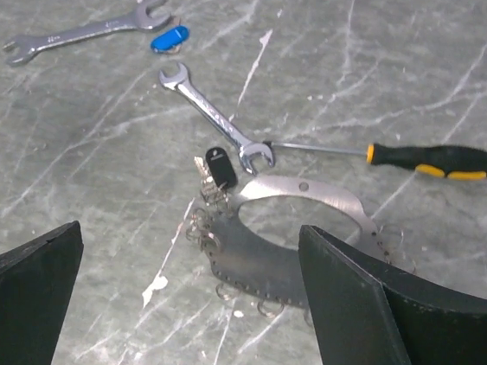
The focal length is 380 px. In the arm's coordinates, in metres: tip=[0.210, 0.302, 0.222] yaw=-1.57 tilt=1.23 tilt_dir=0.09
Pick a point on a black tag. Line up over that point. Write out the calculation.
Black tag: at (217, 157)
Spot straight below the gripper: (253, 283)
Gap right in the picture ≈ -0.031 m
Gap up in the picture ≈ 0.125 m
Picture right, in the arm's axes = (cos(yaw), sin(yaw)) = (cos(-1.57), sin(-1.57)) = (0.001, -1.000)
Picture up, in the arm's axes = (-sin(yaw), cos(yaw)) = (1.000, 0.001)
Move = gap right · picture right + gap up · picture up = -0.031 · (0.001, -1.000) + 0.125 · (1.000, 0.001) = (0.125, 0.031) m
Target = tip + move = (0.210, 0.302) + (0.125, 0.031) = (0.335, 0.333) m
Distance to move = √(0.125² + 0.031²) = 0.129 m
Lined up before the move (within 0.02 m)? 0.129 ≥ 0.02, so no
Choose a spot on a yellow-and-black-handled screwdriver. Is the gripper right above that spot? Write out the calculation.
Yellow-and-black-handled screwdriver: at (449, 161)
Spot straight below the gripper: (253, 283)
Gap right in the picture ≈ 0.173 m
Gap up in the picture ≈ 0.095 m
Picture right, in the arm's axes = (cos(yaw), sin(yaw)) = (cos(-1.57), sin(-1.57)) = (0.001, -1.000)
Picture up, in the arm's axes = (-sin(yaw), cos(yaw)) = (1.000, 0.001)
Move = gap right · picture right + gap up · picture up = 0.173 · (0.001, -1.000) + 0.095 · (1.000, 0.001) = (0.095, -0.173) m
Target = tip + move = (0.210, 0.302) + (0.095, -0.173) = (0.305, 0.129) m
Distance to move = √(0.095² + (-0.173)²) = 0.197 m
Lined up (within 0.02 m)? 0.197 ≥ 0.02, so no
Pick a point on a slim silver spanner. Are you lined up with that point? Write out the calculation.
Slim silver spanner: at (135, 21)
Spot straight below the gripper: (253, 283)
Gap right in the picture ≈ -0.131 m
Gap up in the picture ≈ 0.314 m
Picture right, in the arm's axes = (cos(yaw), sin(yaw)) = (cos(-1.57), sin(-1.57)) = (0.001, -1.000)
Picture up, in the arm's axes = (-sin(yaw), cos(yaw)) = (1.000, 0.001)
Move = gap right · picture right + gap up · picture up = -0.131 · (0.001, -1.000) + 0.314 · (1.000, 0.001) = (0.314, 0.131) m
Target = tip + move = (0.210, 0.302) + (0.314, 0.131) = (0.524, 0.433) m
Distance to move = √(0.314² + 0.131²) = 0.340 m
Lined up (within 0.02 m)? 0.340 ≥ 0.02, so no
